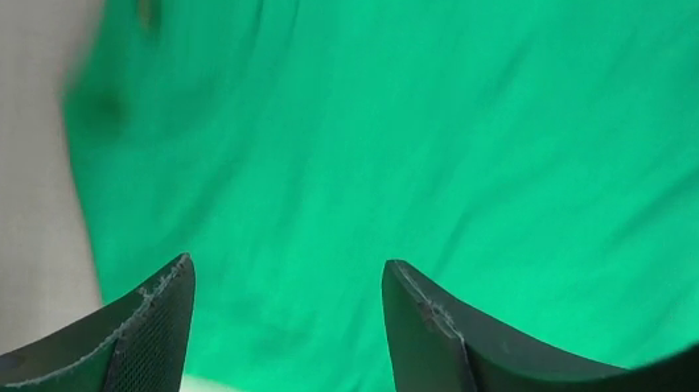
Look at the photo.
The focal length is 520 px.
Quick one: fingertip distance to the green cloth near 463,82? 0.192 meters
